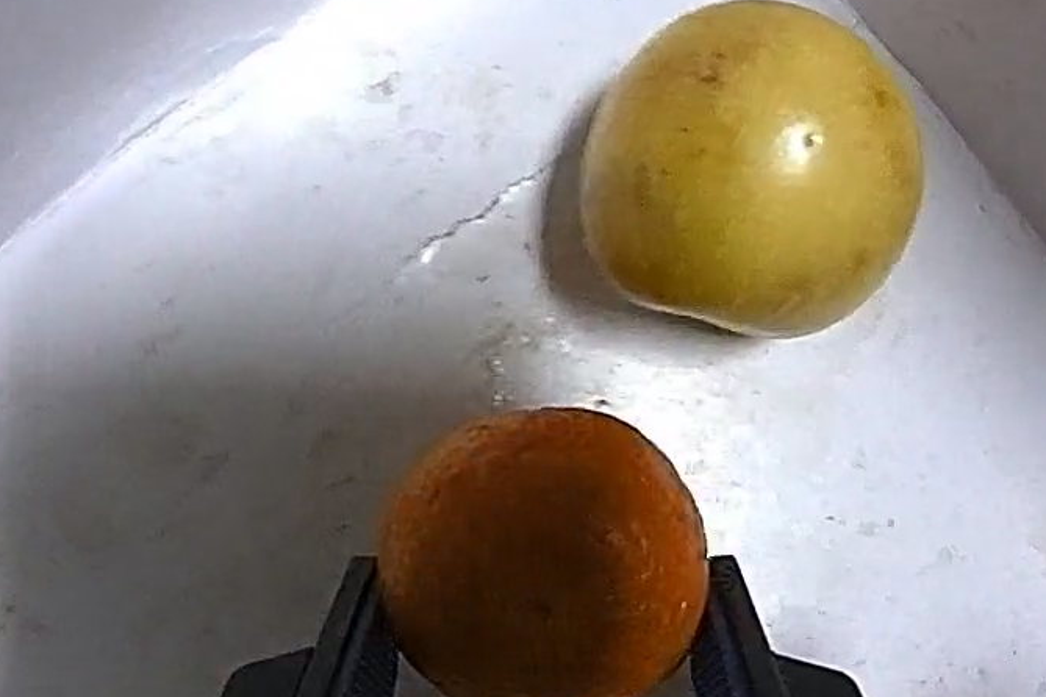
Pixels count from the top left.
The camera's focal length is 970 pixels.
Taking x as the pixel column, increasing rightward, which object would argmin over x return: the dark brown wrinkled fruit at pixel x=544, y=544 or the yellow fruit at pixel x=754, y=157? The dark brown wrinkled fruit
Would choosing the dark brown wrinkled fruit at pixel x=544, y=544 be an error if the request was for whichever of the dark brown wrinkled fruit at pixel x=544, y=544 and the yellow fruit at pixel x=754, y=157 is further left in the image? No
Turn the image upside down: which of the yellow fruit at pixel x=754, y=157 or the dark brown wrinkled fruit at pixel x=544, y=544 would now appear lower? The yellow fruit
